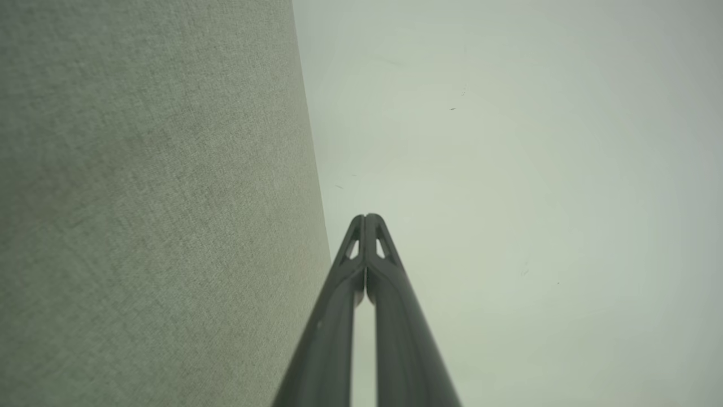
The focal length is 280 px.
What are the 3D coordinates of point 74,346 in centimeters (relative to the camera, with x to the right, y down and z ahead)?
(-13.2, 6.0, 11.6)

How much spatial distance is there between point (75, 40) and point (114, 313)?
131 mm

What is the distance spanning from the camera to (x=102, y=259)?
129mm

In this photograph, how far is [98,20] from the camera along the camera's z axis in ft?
0.40

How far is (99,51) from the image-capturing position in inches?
4.83

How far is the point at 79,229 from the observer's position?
0.392ft

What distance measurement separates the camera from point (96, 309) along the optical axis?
0.13m

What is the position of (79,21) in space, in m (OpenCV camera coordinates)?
(-0.129, -0.089, 0.114)

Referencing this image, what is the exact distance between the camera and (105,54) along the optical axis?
125mm

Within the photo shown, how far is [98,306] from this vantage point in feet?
0.42

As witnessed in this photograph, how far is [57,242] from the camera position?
111 mm

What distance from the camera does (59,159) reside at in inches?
4.35

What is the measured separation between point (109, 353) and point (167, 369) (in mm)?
42

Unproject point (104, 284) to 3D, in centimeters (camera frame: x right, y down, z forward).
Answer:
(-12.8, 3.4, 13.0)
